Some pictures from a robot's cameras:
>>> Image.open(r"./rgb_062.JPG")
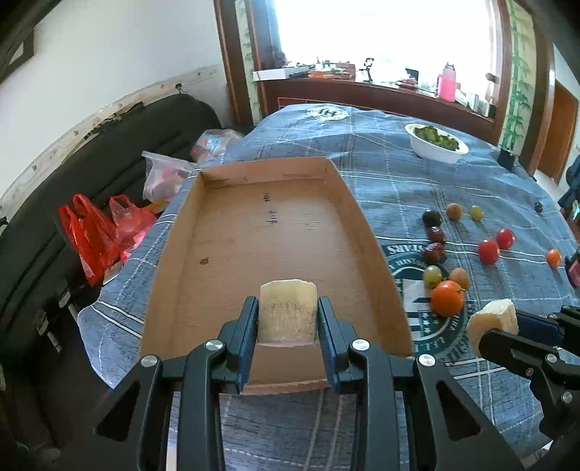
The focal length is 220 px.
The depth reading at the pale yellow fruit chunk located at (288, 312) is 10 centimeters.
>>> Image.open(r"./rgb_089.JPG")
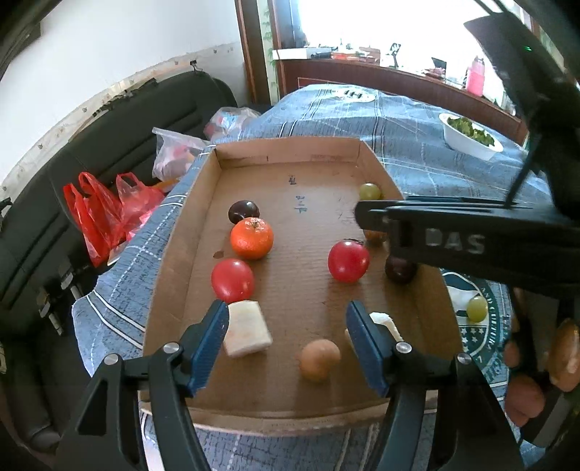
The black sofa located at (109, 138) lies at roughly 64 centimeters from the camera.
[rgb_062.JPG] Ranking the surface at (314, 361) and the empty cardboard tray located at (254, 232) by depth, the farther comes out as the empty cardboard tray located at (254, 232).
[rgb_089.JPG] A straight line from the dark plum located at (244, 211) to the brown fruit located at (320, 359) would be 14 centimeters long.
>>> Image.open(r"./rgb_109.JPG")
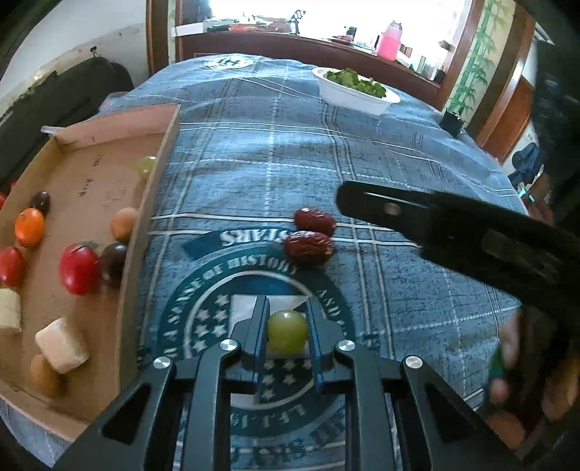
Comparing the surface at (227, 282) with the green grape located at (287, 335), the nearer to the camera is the green grape located at (287, 335).
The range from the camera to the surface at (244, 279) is 13 centimeters.
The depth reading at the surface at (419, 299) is 14 centimeters.
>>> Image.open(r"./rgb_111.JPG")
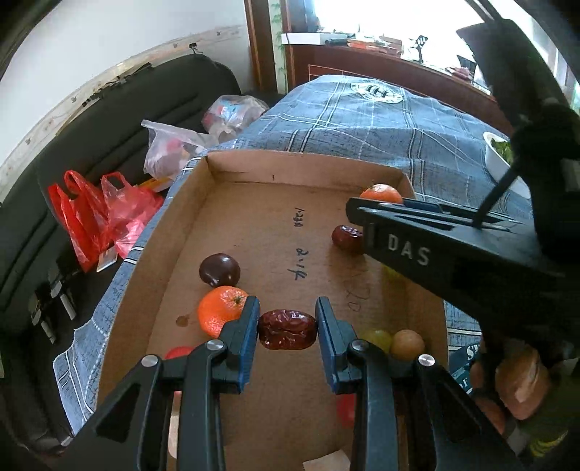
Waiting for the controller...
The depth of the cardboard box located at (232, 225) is 19 centimeters.
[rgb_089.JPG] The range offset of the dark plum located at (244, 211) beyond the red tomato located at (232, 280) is 5 centimeters.
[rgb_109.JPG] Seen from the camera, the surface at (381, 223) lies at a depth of 10 centimeters.
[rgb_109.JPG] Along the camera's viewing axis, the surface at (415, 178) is 23 centimeters out.
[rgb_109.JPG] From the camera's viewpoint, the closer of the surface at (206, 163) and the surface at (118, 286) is the surface at (118, 286).
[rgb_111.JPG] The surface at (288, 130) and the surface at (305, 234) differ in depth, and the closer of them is the surface at (305, 234).
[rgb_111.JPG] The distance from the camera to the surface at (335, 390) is 7 centimeters.
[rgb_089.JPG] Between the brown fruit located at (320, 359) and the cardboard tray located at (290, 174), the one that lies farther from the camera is the cardboard tray.
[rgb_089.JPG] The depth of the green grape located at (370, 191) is 22 centimeters.
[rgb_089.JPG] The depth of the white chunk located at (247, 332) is 13 centimeters.
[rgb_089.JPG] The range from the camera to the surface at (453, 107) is 54 centimeters.
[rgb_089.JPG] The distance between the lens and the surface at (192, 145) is 69 centimeters.
